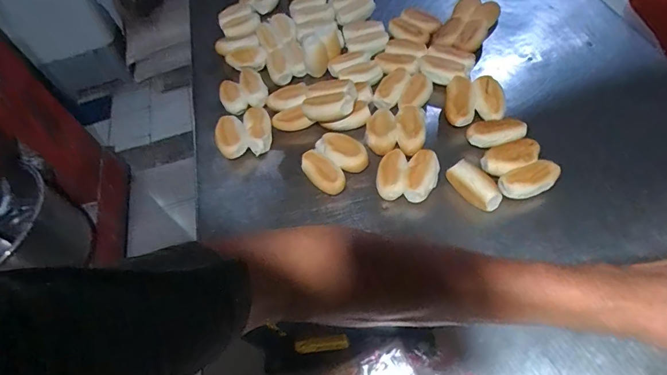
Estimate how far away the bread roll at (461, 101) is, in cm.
66.9
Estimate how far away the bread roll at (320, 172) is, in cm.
63.9
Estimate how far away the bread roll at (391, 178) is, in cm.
62.3
